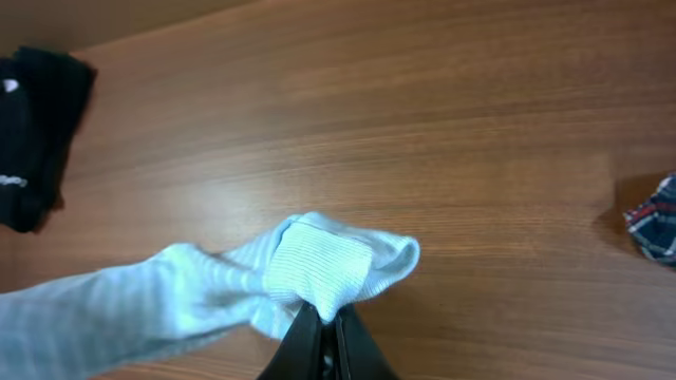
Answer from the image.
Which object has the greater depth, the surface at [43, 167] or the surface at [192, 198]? the surface at [43, 167]
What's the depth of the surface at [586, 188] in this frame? about 0.332 meters
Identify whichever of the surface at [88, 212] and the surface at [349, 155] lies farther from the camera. the surface at [88, 212]
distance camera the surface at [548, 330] about 0.316 meters
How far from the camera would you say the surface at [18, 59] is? about 0.544 meters
